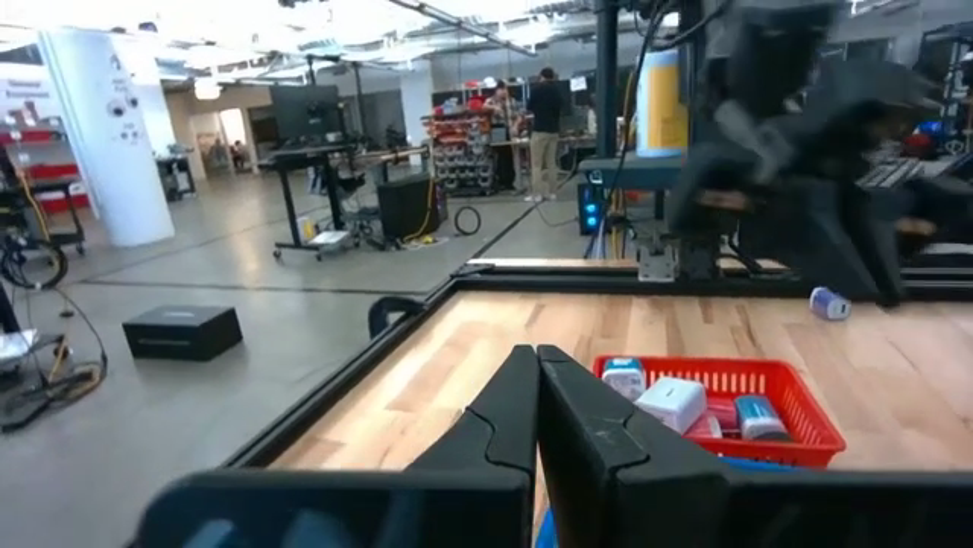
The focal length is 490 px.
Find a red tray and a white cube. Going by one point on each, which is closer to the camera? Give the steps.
Red tray: at (732, 378), depth ≈ 40.1 cm
White cube: at (674, 398), depth ≈ 35.5 cm
Depths: 35.5 < 40.1
Closer: white cube
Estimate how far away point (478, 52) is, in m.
4.905
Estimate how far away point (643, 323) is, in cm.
61.3
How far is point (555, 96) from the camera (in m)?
4.677
